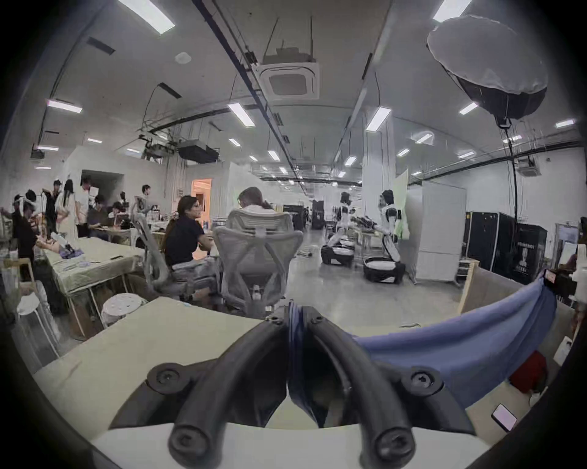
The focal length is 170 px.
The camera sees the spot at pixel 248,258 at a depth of 105.1 centimeters.
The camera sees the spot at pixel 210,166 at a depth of 600.0 centimeters.
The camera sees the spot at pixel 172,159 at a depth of 541.1 centimeters.
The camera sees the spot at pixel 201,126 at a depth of 522.1 centimeters.
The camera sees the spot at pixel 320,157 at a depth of 740.1 centimeters.
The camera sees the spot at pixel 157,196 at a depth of 522.1 centimeters.
